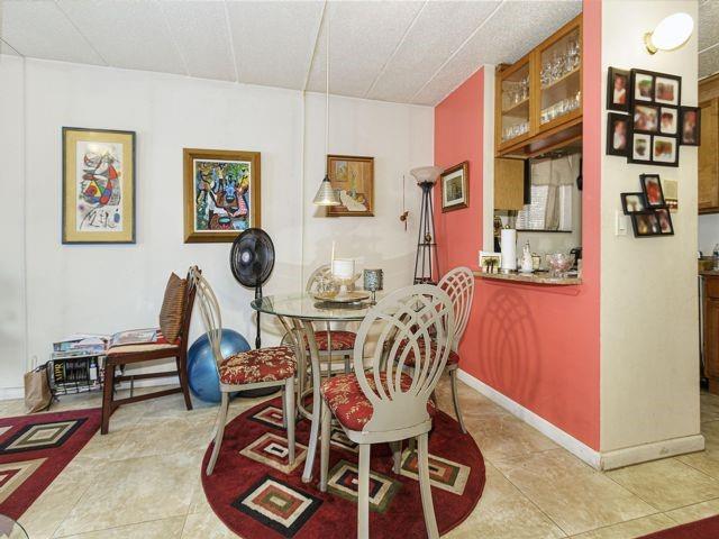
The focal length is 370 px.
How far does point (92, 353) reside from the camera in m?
2.68

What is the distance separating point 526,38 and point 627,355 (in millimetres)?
2143

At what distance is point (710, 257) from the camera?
3.29 m

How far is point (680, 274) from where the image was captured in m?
2.07

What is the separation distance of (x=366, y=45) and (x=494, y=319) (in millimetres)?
2239

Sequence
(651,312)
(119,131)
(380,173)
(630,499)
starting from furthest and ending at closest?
(380,173), (119,131), (651,312), (630,499)

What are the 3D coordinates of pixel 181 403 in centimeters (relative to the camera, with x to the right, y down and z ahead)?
(-135, 102, 280)

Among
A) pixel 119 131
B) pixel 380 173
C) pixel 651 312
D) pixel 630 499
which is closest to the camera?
pixel 630 499

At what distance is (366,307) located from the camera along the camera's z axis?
200 cm

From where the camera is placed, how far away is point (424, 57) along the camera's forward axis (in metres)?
2.80

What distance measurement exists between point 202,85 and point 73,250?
1.72 meters

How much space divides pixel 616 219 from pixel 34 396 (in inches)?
154

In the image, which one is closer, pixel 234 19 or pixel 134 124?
pixel 234 19

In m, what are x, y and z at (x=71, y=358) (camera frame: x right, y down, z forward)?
(-2.08, 0.65, 2.66)

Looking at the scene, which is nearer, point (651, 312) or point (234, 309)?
point (651, 312)

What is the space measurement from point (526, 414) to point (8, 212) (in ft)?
13.4

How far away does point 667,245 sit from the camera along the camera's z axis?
6.68 ft

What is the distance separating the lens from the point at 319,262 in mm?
3467

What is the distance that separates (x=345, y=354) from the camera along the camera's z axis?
251 cm

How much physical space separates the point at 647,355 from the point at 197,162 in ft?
11.3

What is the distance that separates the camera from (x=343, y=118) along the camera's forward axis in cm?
350

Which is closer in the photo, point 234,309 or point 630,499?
point 630,499

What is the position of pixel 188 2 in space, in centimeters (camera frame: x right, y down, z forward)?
(-102, -159, 220)
